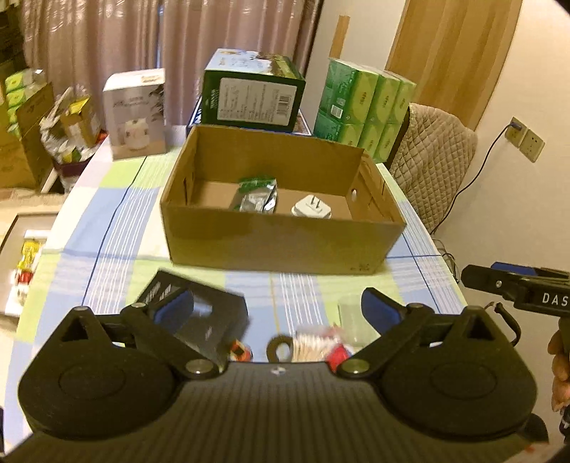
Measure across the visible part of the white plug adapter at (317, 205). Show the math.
Actual size ≈ 6.8 cm
Endpoints: (294, 204), (330, 207)
Apparent size = √((330 - 294)² + (207 - 204)²) = 36 px
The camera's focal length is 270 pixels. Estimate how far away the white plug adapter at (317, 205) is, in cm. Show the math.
Depth = focal length · actual size / apparent size = 270 · 6.8 / 36 = 51.0 cm
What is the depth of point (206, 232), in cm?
32.5
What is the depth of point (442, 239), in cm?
100.5
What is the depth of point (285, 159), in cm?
49.3
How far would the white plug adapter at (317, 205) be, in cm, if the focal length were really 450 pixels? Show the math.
Depth = focal length · actual size / apparent size = 450 · 6.8 / 36 = 85.0 cm
